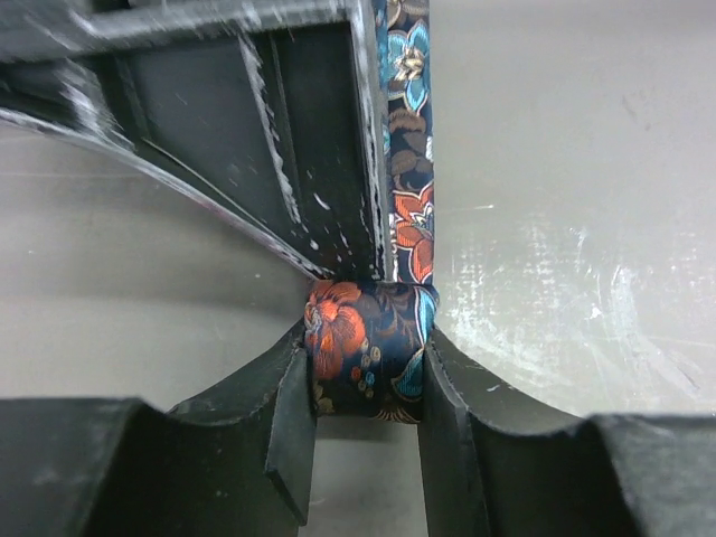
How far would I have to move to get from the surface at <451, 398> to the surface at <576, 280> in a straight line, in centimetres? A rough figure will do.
approx. 10 centimetres

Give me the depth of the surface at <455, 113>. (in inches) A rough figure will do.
approx. 7 inches

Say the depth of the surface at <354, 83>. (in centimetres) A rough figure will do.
approx. 9 centimetres

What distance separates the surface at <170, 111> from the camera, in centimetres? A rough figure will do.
approx. 9 centimetres

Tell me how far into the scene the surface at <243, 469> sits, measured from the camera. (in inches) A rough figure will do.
approx. 2 inches

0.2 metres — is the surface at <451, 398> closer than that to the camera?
yes

